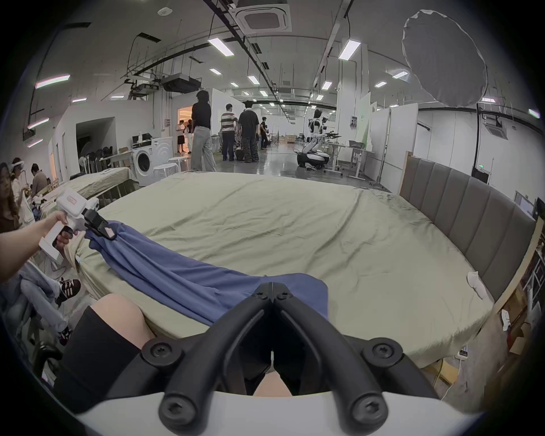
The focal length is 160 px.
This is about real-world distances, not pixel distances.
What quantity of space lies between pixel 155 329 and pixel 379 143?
4.348m

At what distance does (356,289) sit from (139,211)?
0.906 meters

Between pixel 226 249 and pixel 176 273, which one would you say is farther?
pixel 226 249

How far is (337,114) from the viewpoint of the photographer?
5049mm

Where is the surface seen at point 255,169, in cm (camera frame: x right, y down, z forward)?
(-39.8, -117.3, 376.0)

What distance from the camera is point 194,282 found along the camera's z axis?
0.305m

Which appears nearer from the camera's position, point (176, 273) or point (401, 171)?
point (176, 273)

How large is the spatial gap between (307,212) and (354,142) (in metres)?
3.619

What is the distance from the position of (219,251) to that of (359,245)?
438mm

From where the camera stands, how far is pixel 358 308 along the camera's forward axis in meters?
0.283

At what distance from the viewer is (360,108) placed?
3.281 m

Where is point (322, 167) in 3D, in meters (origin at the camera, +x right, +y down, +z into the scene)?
(1.336, -1.354, 4.071)

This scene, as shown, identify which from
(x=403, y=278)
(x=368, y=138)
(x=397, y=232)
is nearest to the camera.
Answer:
(x=403, y=278)

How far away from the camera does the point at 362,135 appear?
10.689 ft

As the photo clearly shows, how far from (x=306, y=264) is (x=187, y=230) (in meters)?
0.400

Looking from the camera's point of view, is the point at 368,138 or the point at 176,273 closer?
the point at 176,273

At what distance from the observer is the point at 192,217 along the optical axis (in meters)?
0.584

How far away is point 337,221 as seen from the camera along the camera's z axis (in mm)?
622

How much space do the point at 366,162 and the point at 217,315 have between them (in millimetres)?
4745

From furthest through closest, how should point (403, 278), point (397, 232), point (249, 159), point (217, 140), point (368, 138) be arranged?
1. point (217, 140)
2. point (249, 159)
3. point (368, 138)
4. point (397, 232)
5. point (403, 278)

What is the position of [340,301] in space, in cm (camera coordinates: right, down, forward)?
(14.9, 18.2, 30.3)

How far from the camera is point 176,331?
0.214 metres

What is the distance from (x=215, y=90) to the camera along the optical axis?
5.672 m
